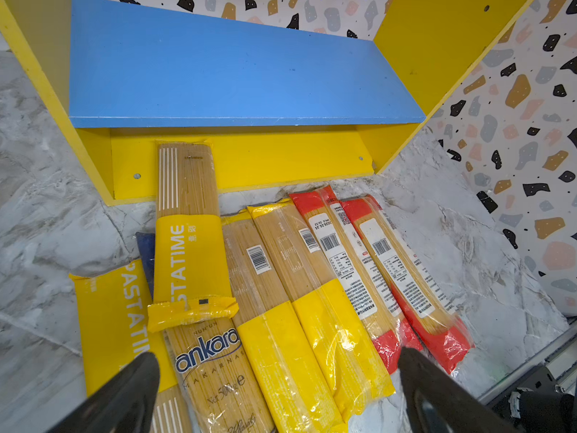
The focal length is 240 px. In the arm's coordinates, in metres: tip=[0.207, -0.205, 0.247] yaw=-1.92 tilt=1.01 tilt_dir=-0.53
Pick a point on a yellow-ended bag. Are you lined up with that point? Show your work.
Yellow-ended bag: at (114, 300)
Spot straight below the gripper: (224, 376)
Offset right in the image ~ -0.129 m
Offset up in the image ~ 0.072 m
Image right, in the arm's axes = (cos(yaw), sin(yaw)) = (cos(-1.92), sin(-1.92)) = (-0.342, -0.940)
Image up, in the arm's axes = (-sin(yaw), cos(yaw)) = (0.940, -0.342)
Move = offset right * image right + offset up * image up = -0.129 * (-0.342, -0.940) + 0.072 * (0.940, -0.342) = (0.112, 0.097) m
Goal = tip + move = (0.207, -0.205) + (0.112, 0.097) = (0.319, -0.108) m
Distance to move = sqrt(0.112**2 + 0.097**2) = 0.148 m
Lined up (within 0.02 m)? 0.148 >= 0.02, so no
